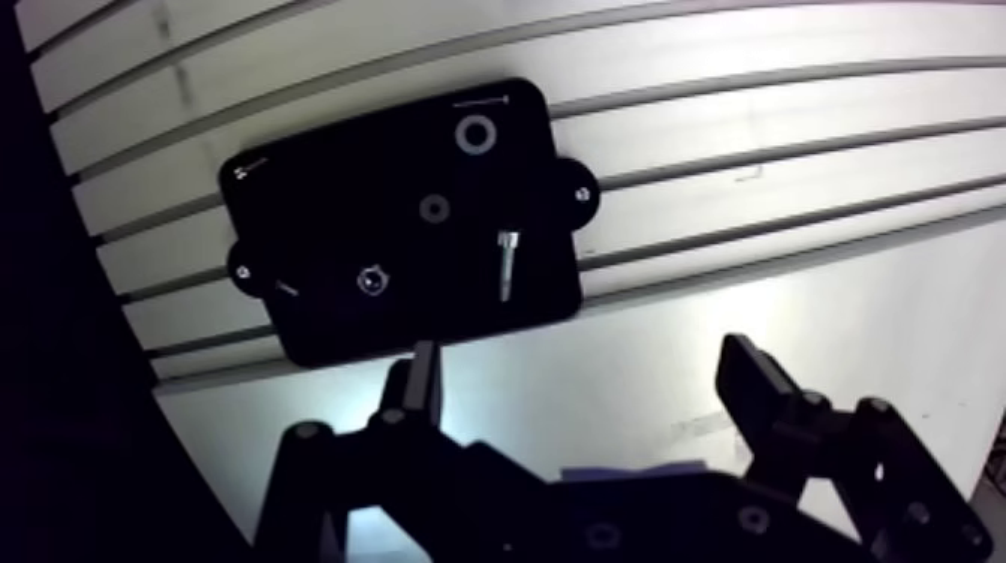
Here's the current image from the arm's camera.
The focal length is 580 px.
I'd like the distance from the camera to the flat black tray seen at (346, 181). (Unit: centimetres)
33.4 centimetres

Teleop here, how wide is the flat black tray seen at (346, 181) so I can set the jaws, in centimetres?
15.4 centimetres

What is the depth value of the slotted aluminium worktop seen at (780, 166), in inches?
13.1 inches

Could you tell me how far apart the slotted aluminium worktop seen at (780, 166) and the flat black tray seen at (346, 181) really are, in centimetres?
27.6 centimetres

